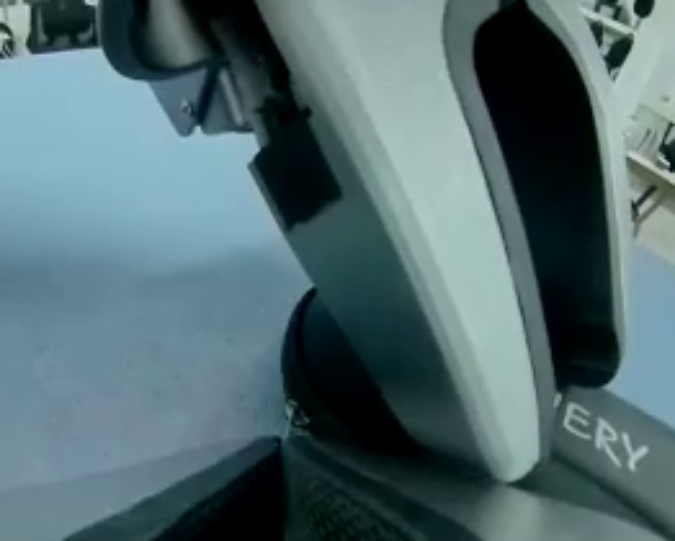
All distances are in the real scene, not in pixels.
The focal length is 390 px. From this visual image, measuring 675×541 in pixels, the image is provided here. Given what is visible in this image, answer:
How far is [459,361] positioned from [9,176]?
0.254 meters

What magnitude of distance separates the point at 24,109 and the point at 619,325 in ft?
1.334

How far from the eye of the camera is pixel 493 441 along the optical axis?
0.071 m

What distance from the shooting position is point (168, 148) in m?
0.257

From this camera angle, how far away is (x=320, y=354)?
11.4 cm

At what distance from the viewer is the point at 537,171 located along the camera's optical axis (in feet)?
0.361

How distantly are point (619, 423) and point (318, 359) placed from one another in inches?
3.91

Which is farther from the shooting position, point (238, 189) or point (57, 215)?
point (238, 189)

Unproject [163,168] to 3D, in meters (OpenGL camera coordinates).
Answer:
(-0.114, 0.067, -0.233)

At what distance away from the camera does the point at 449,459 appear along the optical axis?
80 mm

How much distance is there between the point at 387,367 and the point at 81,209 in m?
0.183

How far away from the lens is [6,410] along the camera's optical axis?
0.310 feet

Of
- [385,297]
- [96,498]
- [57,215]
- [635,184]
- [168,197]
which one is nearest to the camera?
[385,297]

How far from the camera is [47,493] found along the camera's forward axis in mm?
86

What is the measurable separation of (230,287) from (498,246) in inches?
5.08

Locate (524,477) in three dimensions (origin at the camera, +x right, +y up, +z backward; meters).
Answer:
(0.045, -0.049, -0.085)

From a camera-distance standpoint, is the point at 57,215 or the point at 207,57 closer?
the point at 207,57

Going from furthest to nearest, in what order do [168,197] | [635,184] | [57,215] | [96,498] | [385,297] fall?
[635,184]
[168,197]
[57,215]
[96,498]
[385,297]

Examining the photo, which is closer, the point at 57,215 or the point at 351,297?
the point at 351,297

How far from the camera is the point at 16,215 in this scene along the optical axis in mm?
159

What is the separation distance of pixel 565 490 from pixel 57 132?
343 millimetres

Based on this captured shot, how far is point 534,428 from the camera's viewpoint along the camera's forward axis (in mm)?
76

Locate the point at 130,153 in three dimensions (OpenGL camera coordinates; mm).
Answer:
(-143, 81, -237)
